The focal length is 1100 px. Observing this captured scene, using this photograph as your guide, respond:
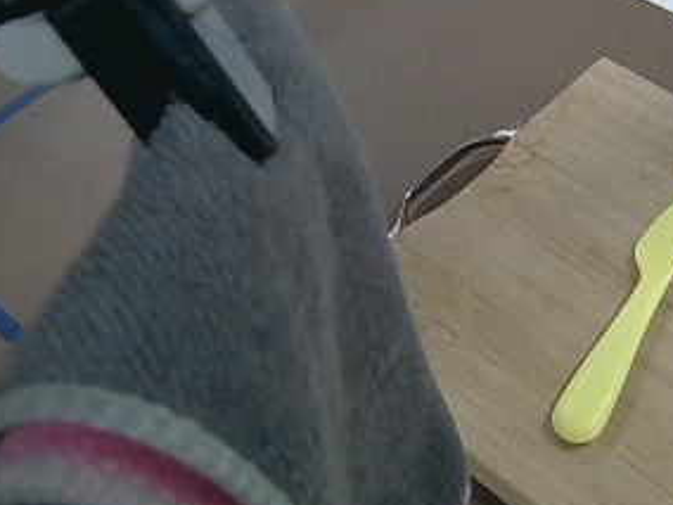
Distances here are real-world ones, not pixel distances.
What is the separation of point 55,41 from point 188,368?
0.06 m

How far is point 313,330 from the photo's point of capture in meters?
0.21

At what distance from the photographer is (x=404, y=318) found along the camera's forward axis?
0.28 meters

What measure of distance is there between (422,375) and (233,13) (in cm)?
11.0

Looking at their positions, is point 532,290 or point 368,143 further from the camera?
point 368,143

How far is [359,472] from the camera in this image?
0.845ft

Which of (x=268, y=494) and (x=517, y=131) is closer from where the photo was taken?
(x=268, y=494)

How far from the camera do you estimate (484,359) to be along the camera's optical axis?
49.4cm

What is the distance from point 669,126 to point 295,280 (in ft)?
1.38

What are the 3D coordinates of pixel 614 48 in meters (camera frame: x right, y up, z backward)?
(0.163, 0.119, -0.635)

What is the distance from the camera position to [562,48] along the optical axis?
0.64m

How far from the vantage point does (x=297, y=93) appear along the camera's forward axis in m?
0.23

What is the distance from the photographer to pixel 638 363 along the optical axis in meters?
0.49

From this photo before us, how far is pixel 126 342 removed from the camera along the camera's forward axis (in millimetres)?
169

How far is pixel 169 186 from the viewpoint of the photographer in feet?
0.61

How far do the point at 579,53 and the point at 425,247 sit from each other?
7.15 inches

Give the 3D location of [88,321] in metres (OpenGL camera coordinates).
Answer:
(-0.038, -0.010, -0.169)

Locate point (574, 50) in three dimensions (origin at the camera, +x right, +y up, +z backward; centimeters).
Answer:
(14.0, 11.8, -63.7)

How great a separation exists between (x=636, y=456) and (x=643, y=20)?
30.0 cm

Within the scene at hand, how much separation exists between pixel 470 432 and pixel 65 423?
13.00 inches

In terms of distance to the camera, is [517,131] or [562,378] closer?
[562,378]

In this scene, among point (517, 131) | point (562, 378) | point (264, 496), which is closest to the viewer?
point (264, 496)

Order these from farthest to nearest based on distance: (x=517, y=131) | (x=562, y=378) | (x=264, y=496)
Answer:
(x=517, y=131), (x=562, y=378), (x=264, y=496)
